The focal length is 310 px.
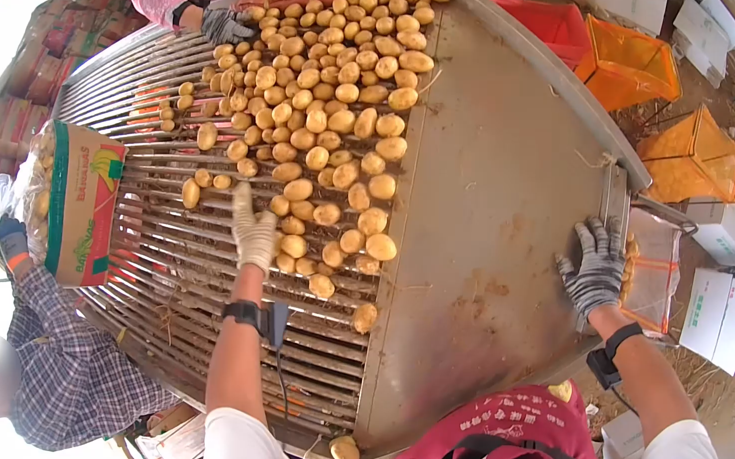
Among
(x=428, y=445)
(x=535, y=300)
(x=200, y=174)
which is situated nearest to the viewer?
(x=428, y=445)

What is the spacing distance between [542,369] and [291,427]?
511 millimetres

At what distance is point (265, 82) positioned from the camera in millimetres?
494

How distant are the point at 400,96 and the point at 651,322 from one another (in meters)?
0.734

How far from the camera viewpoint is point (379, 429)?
1.592 feet

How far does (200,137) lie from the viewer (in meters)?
0.552

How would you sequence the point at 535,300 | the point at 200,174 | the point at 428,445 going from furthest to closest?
the point at 200,174 > the point at 535,300 > the point at 428,445

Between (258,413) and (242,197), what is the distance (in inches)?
13.42

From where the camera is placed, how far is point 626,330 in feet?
0.919

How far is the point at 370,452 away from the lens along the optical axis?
468mm

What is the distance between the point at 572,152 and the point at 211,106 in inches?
28.23

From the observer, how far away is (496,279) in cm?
46.3

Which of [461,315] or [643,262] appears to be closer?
[461,315]

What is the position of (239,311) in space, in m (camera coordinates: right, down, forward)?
(-0.180, 0.111, 0.391)

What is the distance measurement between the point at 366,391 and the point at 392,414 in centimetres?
6.6

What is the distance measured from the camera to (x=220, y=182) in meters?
0.554

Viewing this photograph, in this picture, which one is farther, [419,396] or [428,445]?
[419,396]

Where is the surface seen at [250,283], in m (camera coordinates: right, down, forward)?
(-0.179, 0.079, 0.438)

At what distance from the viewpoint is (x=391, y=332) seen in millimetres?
487

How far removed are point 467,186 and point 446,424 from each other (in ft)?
1.226

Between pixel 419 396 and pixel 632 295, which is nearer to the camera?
pixel 419 396

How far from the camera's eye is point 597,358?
324mm

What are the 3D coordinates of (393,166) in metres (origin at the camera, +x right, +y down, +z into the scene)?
(0.041, -0.103, 0.492)
